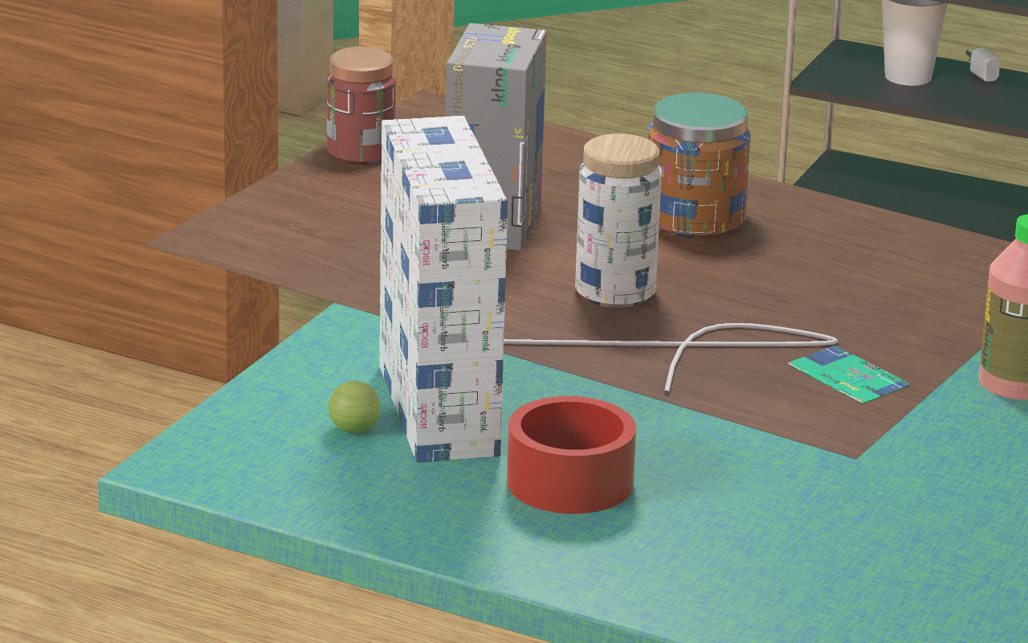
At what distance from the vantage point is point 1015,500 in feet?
8.002

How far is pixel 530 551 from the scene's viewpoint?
2352mm

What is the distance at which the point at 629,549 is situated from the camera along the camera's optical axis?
7.738 feet

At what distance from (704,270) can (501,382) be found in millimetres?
386

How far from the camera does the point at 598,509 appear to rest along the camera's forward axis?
2.406 m

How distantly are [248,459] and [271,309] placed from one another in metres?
2.005

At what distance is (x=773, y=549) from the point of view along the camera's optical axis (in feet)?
7.756

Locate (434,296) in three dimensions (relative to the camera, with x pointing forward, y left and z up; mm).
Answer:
(2408, 58, 18)

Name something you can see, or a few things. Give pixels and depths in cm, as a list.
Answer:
- box (442, 288): 240.6 cm

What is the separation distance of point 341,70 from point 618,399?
0.516 metres

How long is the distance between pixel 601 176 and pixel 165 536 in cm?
150.0

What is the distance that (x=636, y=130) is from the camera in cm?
522.9

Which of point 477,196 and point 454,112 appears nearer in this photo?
point 477,196

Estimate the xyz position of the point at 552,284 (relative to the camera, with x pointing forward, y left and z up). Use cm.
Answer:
(275.3, -3.2, 3.1)

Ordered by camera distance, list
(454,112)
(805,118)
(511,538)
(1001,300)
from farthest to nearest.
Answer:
(805,118) → (454,112) → (1001,300) → (511,538)

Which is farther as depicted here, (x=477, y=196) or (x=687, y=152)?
(x=687, y=152)

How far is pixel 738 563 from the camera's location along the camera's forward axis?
92.29 inches

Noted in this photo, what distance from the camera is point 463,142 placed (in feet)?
8.134
